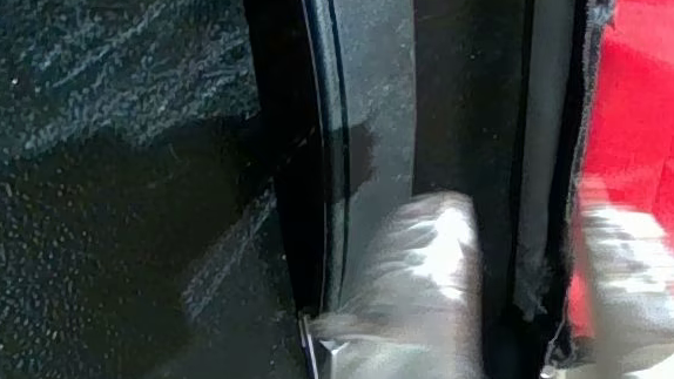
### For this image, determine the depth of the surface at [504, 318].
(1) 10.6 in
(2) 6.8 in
1

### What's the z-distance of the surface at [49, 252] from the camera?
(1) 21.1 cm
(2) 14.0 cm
2

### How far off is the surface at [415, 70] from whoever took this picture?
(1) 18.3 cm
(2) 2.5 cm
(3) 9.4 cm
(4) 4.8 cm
1

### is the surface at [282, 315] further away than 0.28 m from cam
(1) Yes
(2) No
2

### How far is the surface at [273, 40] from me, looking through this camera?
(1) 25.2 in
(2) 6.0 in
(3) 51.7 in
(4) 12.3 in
2

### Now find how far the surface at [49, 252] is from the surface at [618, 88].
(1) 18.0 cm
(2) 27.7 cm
1

